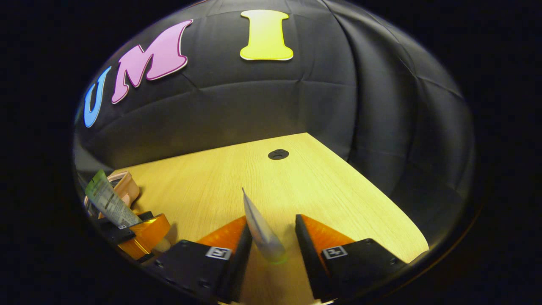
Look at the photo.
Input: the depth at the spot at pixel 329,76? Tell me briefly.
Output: 14.4 inches or so.
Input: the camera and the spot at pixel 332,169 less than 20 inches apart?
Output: yes
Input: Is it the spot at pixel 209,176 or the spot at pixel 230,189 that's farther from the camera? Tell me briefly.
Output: The spot at pixel 209,176 lies farther out.
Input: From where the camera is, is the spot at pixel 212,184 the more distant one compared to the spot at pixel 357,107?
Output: no
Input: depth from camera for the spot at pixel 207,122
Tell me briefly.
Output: Estimated at 15.3 inches.
